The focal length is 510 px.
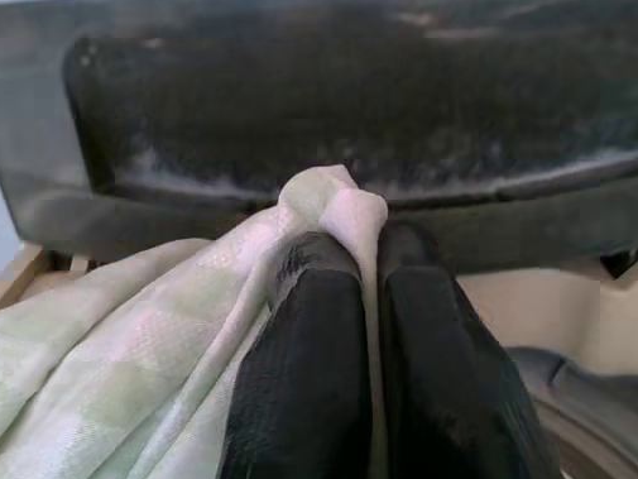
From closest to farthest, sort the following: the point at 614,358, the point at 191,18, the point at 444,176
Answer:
the point at 191,18, the point at 444,176, the point at 614,358

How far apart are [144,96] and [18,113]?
7.0cm

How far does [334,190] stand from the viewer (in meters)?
0.094

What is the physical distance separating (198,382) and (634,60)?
0.311 metres

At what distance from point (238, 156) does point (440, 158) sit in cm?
12.2

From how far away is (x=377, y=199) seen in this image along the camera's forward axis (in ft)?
0.303

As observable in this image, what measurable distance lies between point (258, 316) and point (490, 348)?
0.136 feet

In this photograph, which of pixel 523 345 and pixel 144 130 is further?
pixel 523 345

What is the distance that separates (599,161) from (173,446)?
0.320 m

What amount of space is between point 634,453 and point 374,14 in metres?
0.369

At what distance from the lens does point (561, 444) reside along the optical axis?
412 mm

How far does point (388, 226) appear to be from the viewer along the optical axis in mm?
87

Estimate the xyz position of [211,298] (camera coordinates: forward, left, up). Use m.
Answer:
(0.096, 0.020, -0.011)

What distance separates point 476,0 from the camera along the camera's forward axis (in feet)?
0.863

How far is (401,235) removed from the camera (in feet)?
0.272

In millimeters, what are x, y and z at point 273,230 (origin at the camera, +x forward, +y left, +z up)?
(95, 8, 2)

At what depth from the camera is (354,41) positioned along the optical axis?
0.881 ft

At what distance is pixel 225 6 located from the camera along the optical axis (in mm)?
257

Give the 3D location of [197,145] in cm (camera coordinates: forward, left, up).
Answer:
(29.2, 7.0, 5.4)

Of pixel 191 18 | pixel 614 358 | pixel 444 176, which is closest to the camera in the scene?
pixel 191 18

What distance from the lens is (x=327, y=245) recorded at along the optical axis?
0.273 feet

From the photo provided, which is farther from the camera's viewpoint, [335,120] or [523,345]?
[523,345]

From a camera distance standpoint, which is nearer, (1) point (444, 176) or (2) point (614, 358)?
(1) point (444, 176)
